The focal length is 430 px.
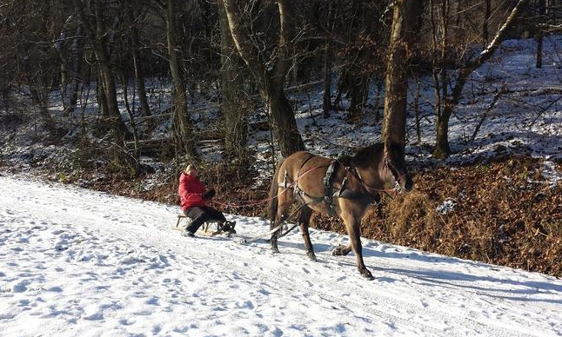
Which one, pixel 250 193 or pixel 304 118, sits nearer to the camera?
pixel 250 193

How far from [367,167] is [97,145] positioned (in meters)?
15.8

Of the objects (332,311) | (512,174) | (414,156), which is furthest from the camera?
(414,156)

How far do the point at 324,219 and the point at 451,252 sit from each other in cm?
323

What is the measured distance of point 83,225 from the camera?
904 centimetres

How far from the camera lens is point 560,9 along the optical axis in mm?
12720

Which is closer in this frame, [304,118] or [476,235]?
[476,235]

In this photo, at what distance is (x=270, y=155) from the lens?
1546 centimetres

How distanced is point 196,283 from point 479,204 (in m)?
6.99

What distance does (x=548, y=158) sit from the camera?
10881 mm

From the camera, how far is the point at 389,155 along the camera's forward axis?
6.45 meters

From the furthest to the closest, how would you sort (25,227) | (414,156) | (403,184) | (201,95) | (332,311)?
(201,95) > (414,156) > (25,227) > (403,184) > (332,311)

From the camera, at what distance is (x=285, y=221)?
7764 mm

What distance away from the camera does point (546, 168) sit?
10.5 metres

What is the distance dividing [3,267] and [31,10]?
68.4ft

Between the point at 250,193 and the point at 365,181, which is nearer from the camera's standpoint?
the point at 365,181

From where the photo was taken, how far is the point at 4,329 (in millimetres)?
3721

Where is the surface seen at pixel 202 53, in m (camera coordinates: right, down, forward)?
(-3.77, -5.50, 20.43)

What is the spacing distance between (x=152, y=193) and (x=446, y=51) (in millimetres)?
10577

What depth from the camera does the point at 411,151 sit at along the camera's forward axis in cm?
1373

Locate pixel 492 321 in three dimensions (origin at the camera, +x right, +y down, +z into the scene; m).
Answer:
(2.53, 1.83, 5.08)

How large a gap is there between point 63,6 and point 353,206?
23.4 m

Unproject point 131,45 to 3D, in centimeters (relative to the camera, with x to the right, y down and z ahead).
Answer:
(-911, -751, 2607)
